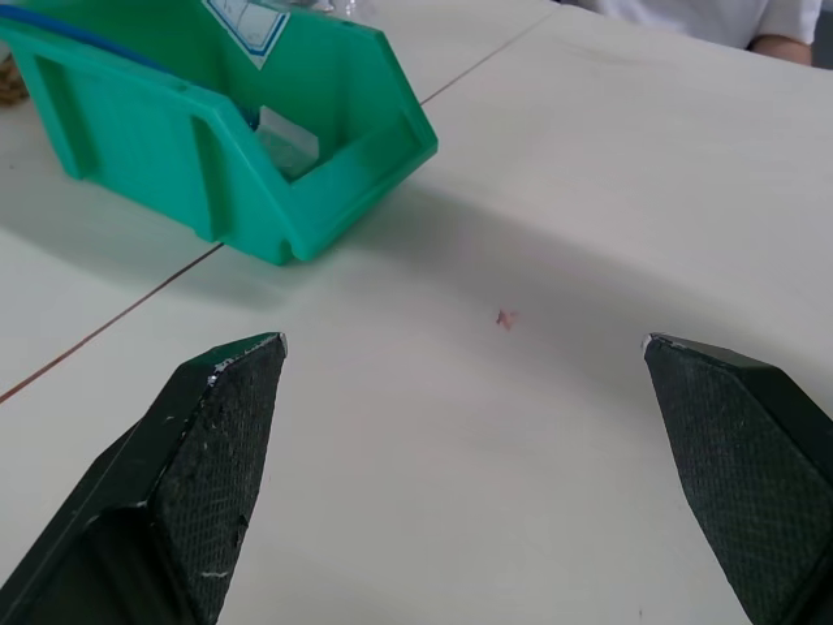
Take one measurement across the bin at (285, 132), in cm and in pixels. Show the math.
Real size ≈ 19.2 cm
Edges: (46, 132), (435, 132)
Size in pixels = 435 - 46 = 389 px
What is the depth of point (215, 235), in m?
0.228
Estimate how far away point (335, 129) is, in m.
0.288
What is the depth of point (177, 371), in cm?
7.5
